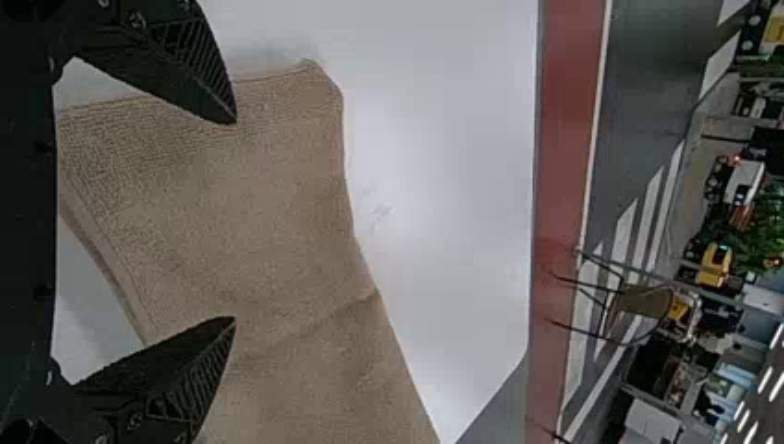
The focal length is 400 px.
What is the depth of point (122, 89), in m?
0.214
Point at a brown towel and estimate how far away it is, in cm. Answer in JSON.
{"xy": [208, 211], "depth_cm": 25.6}
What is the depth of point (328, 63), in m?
0.300
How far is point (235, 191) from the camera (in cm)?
26.4
